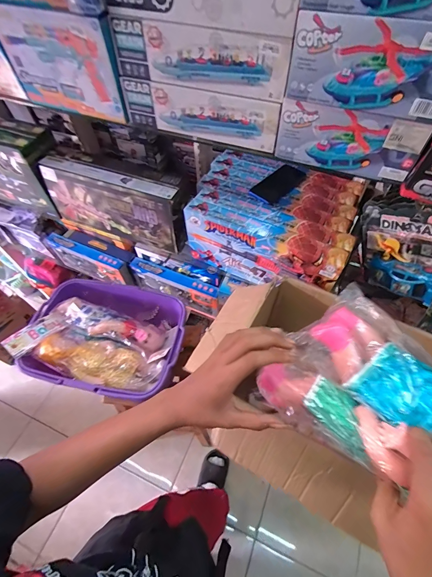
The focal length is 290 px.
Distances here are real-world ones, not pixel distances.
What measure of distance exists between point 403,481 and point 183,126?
1.949 feet

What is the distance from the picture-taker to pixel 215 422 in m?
0.366

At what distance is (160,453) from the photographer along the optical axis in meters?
1.352

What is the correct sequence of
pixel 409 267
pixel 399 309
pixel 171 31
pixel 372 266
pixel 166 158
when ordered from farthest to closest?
pixel 166 158, pixel 399 309, pixel 372 266, pixel 409 267, pixel 171 31

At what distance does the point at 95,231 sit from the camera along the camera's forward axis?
1.019 m

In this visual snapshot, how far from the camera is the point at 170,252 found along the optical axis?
0.908 m

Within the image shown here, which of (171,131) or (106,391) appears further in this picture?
(106,391)

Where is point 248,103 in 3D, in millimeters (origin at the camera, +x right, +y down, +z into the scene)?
(51, -292, 456)

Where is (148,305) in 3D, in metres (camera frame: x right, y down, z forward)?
(-0.319, 0.080, 1.377)

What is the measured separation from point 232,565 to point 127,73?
5.039 ft

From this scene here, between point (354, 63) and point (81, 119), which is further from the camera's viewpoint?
point (81, 119)

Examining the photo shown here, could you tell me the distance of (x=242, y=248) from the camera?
0.746 m

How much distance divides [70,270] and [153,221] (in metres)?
0.830

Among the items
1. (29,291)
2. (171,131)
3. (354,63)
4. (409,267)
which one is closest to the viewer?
(354,63)

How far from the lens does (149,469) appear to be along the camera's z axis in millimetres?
1324

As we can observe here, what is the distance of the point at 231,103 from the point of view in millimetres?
466

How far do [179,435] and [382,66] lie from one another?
1451mm

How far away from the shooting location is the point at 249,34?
38.9 centimetres

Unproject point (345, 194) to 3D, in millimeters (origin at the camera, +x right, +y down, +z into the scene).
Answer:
(333, -243, 749)

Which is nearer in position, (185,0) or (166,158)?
(185,0)

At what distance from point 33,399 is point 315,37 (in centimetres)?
174.1

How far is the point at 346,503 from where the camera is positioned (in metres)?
0.492

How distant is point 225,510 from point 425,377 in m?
1.111
